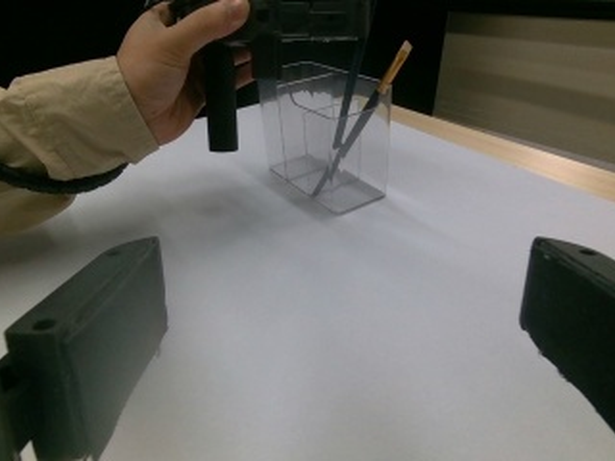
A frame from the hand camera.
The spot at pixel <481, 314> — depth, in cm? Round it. approx. 25 centimetres
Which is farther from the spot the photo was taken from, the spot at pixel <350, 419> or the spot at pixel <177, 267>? the spot at pixel <177, 267>
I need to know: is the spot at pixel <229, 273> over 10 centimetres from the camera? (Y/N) Y
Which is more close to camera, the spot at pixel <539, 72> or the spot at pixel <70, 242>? the spot at pixel <70, 242>
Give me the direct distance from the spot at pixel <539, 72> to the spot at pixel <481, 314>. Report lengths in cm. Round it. approx. 143 centimetres
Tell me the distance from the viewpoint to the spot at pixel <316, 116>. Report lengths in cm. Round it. approx. 33 centimetres
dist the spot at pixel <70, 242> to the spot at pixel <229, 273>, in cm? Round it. approx. 15 centimetres
